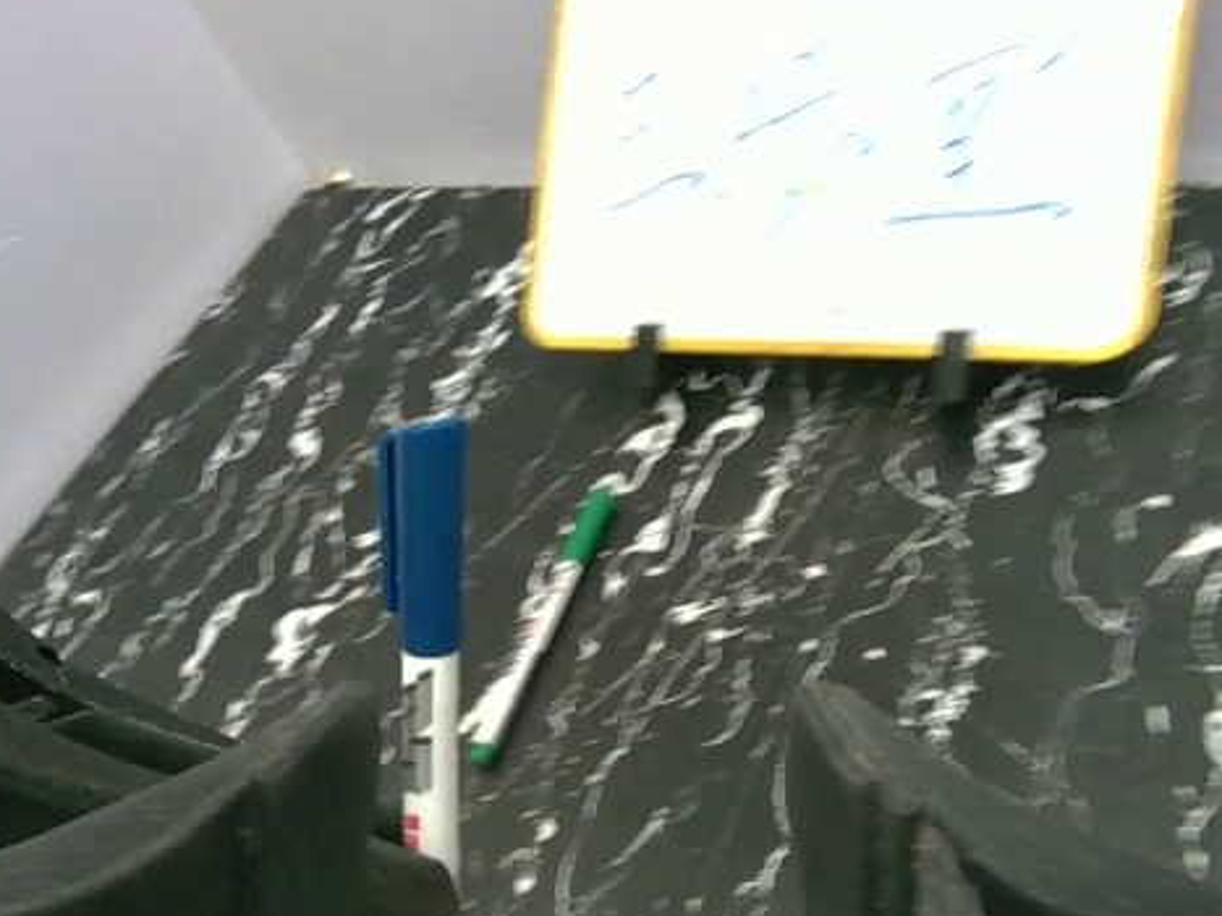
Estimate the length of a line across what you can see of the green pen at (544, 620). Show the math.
True span ≈ 14.0 cm
Opposite edges: (476, 762), (607, 490)
Span in the image = √((607 − 476)² + (762 − 490)²) = 302 px
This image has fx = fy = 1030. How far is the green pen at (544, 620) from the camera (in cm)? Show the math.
Distance from the camera = focal length × true span / span in the image = 1030 × 14.0 / 302 = 47.7 cm
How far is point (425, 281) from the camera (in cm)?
65.7
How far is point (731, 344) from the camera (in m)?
0.486
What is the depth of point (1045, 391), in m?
0.449
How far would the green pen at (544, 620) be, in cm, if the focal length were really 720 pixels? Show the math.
Distance from the camera = focal length × true span / span in the image = 720 × 14.0 / 302 = 33.4 cm
